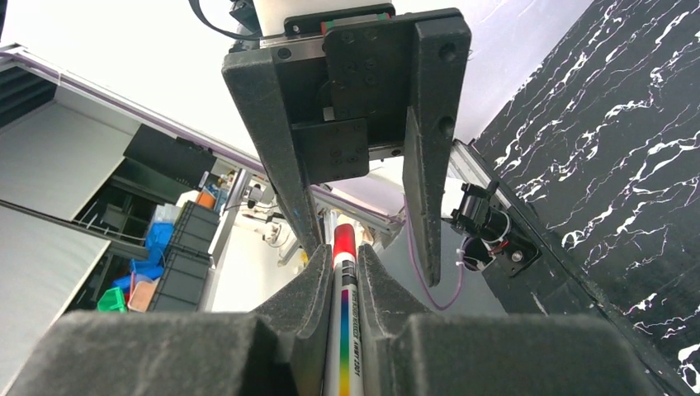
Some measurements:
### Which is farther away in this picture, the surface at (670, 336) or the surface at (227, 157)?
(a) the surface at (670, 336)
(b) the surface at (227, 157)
(b) the surface at (227, 157)

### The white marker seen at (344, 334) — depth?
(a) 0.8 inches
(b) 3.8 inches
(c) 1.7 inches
(b) 3.8 inches

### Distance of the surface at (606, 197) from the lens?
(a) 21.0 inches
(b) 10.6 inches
(a) 21.0 inches

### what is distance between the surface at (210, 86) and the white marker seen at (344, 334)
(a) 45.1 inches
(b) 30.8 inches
(b) 30.8 inches

